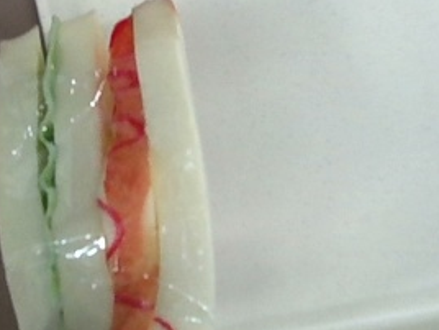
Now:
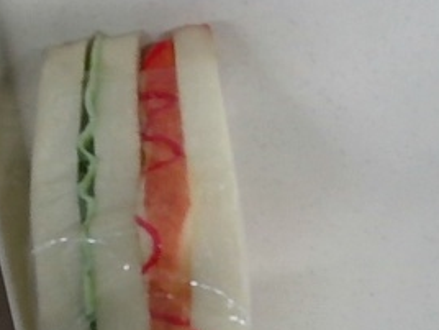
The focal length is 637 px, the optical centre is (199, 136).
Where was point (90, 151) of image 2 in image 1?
moved
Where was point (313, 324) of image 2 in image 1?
[333, 206]
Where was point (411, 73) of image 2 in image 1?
out of view
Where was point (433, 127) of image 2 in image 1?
[421, 30]
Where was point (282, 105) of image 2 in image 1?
[297, 19]
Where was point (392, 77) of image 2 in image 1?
out of view
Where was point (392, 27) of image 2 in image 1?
out of view
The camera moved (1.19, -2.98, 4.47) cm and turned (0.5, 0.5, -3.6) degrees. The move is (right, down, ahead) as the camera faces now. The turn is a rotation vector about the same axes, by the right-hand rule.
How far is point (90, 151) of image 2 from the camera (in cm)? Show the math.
Match in image 1: it moved, so can't triangulate
Estimated depth ~ 16.0 cm
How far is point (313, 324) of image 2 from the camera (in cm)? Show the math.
Match in image 1: (333, 206)
Lens distortion: small
Without the rotation = (333, 206) rotated by (-0.5, -0.5, 3.6) degrees = (323, 220)
Disparity in y = 220 - 324 = -104 px
Pixels from centre = 220 - 136 = 84 px
Depth = (focal length * move down - pixels from centre * move ahead) / disparity = (637 * (-2.98) - 84 * 4.47) / (-104) = (-1898.26 - 375.48) / (-104) = -2273.74 / (-104) = 21.9 cm
